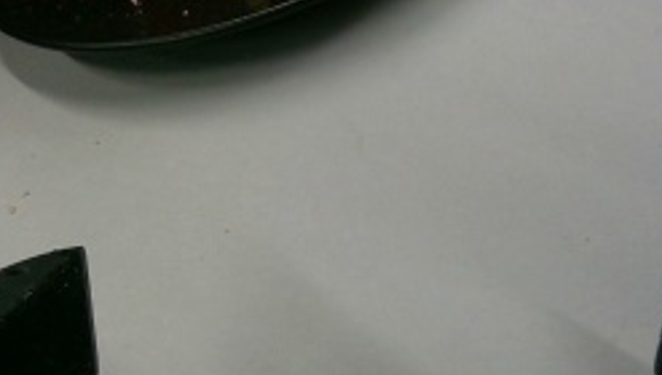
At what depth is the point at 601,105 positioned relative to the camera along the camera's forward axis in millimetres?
149

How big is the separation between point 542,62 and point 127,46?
0.12 metres

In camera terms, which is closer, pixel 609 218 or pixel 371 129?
pixel 609 218

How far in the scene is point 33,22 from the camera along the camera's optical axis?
7.58 inches

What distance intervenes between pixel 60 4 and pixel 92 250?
0.333 feet

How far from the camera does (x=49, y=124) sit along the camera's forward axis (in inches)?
7.53

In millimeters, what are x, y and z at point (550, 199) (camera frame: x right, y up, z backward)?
(51, -3, -135)

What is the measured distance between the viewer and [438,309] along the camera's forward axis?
0.405 ft

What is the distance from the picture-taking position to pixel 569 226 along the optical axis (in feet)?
0.42

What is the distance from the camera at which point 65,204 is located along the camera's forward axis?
0.17 meters

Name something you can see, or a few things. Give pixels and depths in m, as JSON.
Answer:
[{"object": "plate", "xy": [159, 17], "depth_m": 0.183}, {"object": "white table", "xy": [398, 266], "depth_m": 0.132}]

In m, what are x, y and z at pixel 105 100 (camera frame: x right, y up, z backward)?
(-0.075, 0.029, -0.193)

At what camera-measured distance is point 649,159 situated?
136mm

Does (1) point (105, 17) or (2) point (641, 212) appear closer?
(2) point (641, 212)

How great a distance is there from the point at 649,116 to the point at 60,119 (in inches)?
6.87

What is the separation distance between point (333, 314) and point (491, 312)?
34 millimetres

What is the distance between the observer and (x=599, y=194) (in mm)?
133

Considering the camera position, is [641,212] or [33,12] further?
[33,12]
